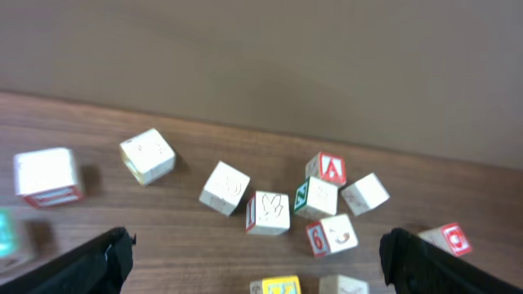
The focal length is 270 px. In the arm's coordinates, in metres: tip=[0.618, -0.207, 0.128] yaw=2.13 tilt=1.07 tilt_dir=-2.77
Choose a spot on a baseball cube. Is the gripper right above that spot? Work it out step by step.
Baseball cube: pixel (47, 180)
Going straight down, the gripper lands at: (200, 283)
Gap right in the image ≈ -0.114 m
Gap up in the image ≈ 0.052 m
Image right, in the arm's axes = (cos(yaw), sin(yaw)) = (cos(2.13), sin(2.13)) = (-0.531, 0.848)
Image up, in the arm's axes = (-sin(yaw), cos(yaw)) = (-0.848, -0.531)
Move = gap right × image right + gap up × image up = -0.114 × (-0.531, 0.848) + 0.052 × (-0.848, -0.531) = (0.016, -0.124) m
New position = tip + move = (0.618, -0.207) + (0.016, -0.124) = (0.634, -0.331) m
Distance to move = √(0.016² + (-0.124)²) = 0.125 m
Lined up (within 0.02 m)? 0.125 ≥ 0.02, so no
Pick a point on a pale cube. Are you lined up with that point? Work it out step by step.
Pale cube: pixel (227, 182)
Going straight down, the gripper lands at: (200, 283)
Gap right in the image ≈ 0.007 m
Gap up in the image ≈ 0.071 m
Image right, in the arm's axes = (cos(yaw), sin(yaw)) = (cos(2.13), sin(2.13)) = (-0.531, 0.848)
Image up, in the arm's axes = (-sin(yaw), cos(yaw)) = (-0.848, -0.531)
Move = gap right × image right + gap up × image up = 0.007 × (-0.531, 0.848) + 0.071 × (-0.848, -0.531) = (-0.064, -0.032) m
New position = tip + move = (0.618, -0.207) + (-0.064, -0.032) = (0.554, -0.239) m
Distance to move = √((-0.064)² + (-0.032)²) = 0.072 m
Lined up (within 0.02 m)? 0.072 ≥ 0.02, so no
